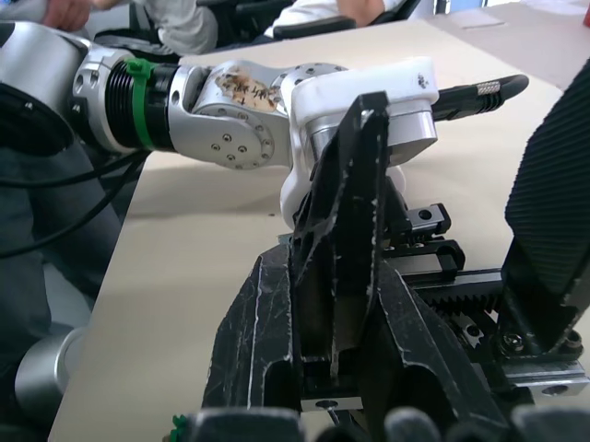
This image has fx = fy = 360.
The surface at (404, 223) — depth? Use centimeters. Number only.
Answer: 13.6
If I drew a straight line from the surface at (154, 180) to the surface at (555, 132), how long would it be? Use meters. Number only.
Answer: 0.283
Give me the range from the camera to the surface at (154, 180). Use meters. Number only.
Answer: 0.296
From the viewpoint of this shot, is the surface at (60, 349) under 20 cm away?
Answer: no
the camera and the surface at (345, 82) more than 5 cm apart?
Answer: yes
